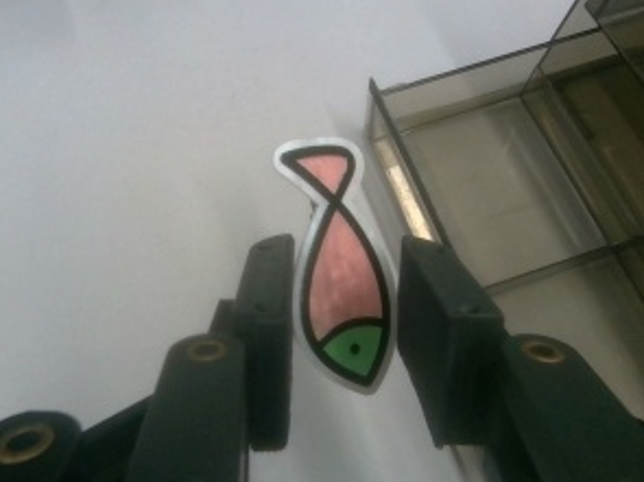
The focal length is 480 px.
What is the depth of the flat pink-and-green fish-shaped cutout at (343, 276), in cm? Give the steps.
Real size ≈ 4.7 cm
Endpoints: (321, 139), (361, 389)
Size in the image = √((361 - 321)² + (389 - 139)²) = 253 px
Distance from the camera = focal length × real size / size in the image = 480 × 4.7 / 253 = 8.9 cm
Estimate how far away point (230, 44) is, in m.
0.21
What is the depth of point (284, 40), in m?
0.21
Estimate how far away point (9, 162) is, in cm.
18.9
